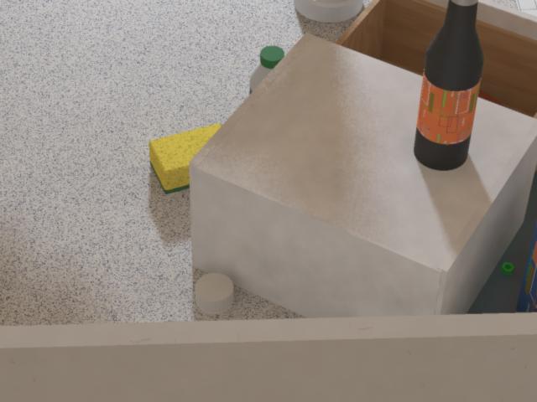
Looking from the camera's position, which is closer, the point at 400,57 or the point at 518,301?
the point at 518,301

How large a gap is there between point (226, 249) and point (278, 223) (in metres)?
0.10

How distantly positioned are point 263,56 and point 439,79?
33.7 centimetres

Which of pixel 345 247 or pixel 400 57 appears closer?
pixel 345 247

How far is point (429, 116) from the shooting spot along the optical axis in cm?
146.2

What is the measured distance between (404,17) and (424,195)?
1.329ft

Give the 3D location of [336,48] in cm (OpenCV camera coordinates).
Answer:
(8.2, -18.2, 165.0)

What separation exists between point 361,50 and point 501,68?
18.2 cm

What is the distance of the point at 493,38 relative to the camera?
1755 millimetres

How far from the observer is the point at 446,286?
1429mm

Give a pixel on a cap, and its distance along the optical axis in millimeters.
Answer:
[214, 293], 1566 millimeters

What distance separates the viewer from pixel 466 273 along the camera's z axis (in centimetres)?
149.6

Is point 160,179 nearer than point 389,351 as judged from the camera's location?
No

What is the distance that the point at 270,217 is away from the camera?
1490mm

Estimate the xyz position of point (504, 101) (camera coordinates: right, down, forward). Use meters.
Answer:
(0.310, -0.131, 1.812)

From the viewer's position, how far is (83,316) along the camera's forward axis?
156.7 cm

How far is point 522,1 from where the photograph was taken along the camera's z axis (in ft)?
11.06

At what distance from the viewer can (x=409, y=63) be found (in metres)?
1.85
